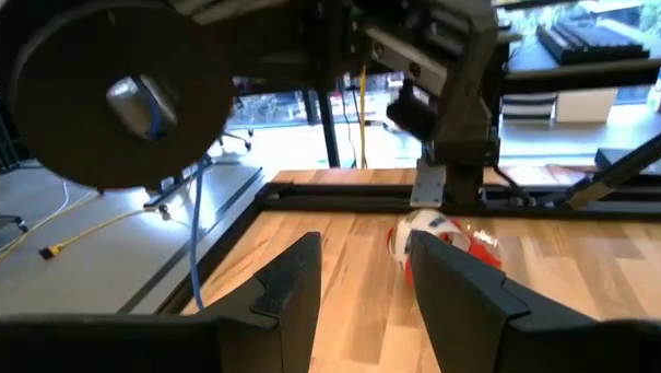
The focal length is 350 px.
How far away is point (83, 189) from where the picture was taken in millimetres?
3137

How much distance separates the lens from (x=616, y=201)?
501mm

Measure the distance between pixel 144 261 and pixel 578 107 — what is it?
121.16 inches

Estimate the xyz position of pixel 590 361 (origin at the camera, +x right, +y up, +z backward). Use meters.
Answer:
(0.030, -0.020, -0.040)

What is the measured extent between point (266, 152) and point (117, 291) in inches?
66.05

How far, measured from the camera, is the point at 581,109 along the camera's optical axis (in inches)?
99.57

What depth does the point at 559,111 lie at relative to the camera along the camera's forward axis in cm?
257.7

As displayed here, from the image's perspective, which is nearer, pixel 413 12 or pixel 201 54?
pixel 201 54

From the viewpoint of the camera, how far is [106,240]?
7.583ft

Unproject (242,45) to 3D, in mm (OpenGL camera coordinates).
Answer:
(-37, 59, -148)

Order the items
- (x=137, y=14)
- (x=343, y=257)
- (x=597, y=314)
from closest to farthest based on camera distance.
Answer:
1. (x=137, y=14)
2. (x=597, y=314)
3. (x=343, y=257)

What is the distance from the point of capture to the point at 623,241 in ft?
1.494

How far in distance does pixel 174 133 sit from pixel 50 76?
40 mm

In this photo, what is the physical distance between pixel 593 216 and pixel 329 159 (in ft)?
6.351

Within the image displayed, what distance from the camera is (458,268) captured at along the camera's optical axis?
7.7 cm

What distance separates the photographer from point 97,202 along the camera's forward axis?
2.849 meters

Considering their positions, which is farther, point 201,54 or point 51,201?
point 51,201
